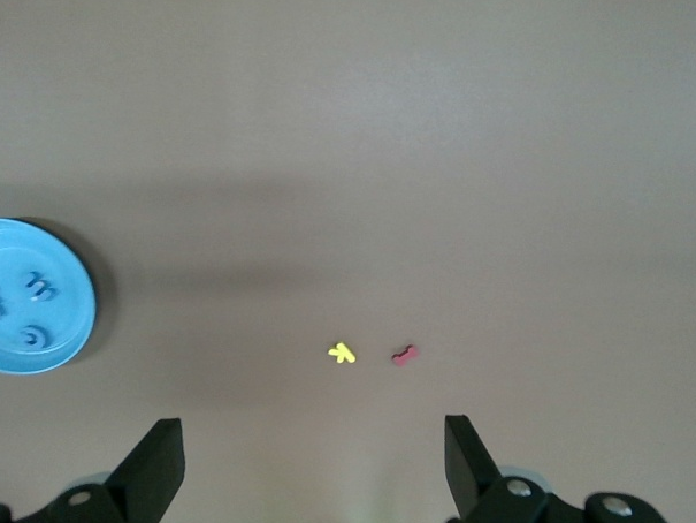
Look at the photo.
camera-to-spot at pixel 167,379 distance: 23 inches.
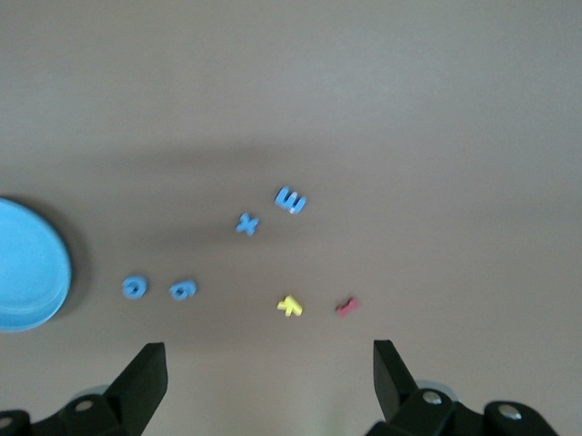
camera-to-spot at pixel 40,181 distance: 19 inches.
